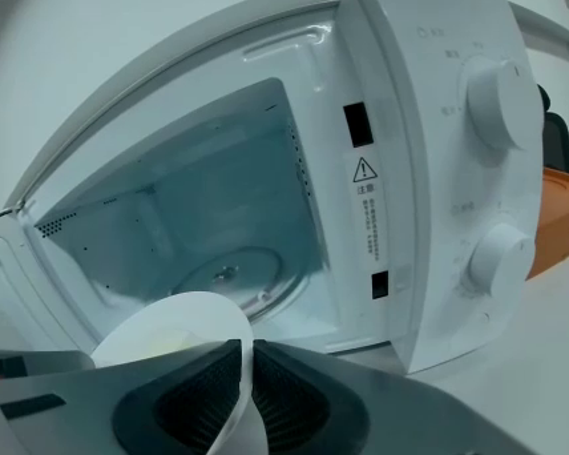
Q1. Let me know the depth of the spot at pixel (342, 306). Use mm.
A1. about 141 mm

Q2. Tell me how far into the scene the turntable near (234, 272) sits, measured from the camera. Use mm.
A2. about 286 mm

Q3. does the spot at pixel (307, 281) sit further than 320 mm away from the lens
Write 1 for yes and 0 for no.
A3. 0

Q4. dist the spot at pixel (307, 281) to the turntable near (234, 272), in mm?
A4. about 119 mm

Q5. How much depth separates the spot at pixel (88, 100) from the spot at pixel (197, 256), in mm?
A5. about 305 mm

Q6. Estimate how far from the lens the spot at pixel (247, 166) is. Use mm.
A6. about 358 mm

